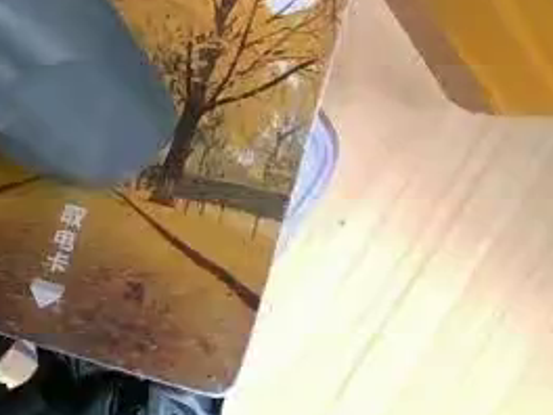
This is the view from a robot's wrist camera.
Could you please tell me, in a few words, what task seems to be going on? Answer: Handling a printed card
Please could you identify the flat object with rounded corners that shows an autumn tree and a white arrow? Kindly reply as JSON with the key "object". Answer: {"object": "card"}
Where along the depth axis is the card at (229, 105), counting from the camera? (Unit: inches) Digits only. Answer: 5.0
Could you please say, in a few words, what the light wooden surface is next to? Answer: The card with the tree picture
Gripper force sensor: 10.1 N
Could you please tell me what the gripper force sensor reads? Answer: The gripper force sensor reads 10.1 N.
